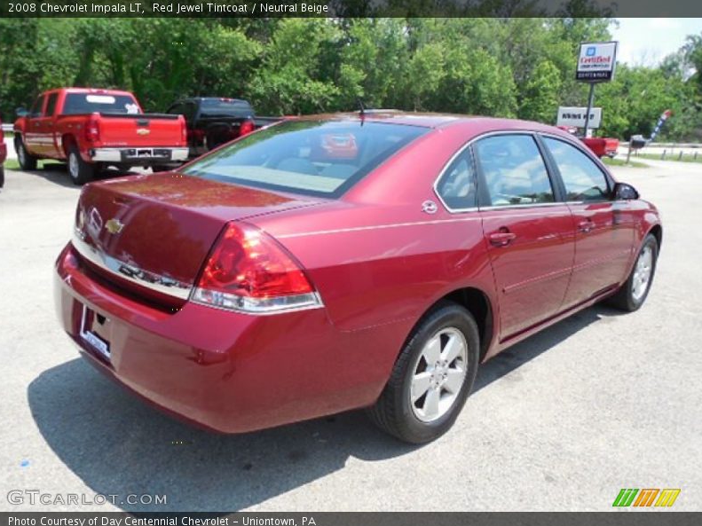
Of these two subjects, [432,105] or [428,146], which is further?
[432,105]

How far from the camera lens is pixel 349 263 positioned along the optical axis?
2477 mm

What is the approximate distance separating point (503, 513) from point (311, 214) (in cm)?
153

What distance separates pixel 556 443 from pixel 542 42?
164 feet

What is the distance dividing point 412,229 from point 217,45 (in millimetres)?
26044

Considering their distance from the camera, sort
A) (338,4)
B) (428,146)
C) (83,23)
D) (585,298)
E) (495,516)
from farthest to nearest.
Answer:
(338,4) > (83,23) > (585,298) > (428,146) > (495,516)

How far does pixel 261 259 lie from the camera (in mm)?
2288

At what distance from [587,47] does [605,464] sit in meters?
27.8

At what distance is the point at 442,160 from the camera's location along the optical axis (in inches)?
121

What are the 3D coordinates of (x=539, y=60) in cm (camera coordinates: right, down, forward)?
(1471, -1582, 4657)

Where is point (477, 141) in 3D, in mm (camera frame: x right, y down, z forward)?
(712, -687, 3363)

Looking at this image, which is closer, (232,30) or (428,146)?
(428,146)

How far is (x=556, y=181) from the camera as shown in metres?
3.94

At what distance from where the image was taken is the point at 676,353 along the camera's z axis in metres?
4.49

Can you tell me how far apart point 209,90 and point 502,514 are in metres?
29.1

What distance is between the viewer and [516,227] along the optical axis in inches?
133

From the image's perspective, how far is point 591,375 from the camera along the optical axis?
13.2 ft

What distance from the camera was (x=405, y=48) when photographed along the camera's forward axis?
1329 inches

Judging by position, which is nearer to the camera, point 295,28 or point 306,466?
point 306,466

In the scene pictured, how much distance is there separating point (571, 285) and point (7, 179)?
12.0 m

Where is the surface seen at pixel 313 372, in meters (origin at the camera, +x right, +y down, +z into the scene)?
(-0.15, 0.45, 2.43)

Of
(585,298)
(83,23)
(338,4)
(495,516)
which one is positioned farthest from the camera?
(338,4)

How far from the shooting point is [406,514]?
8.24ft
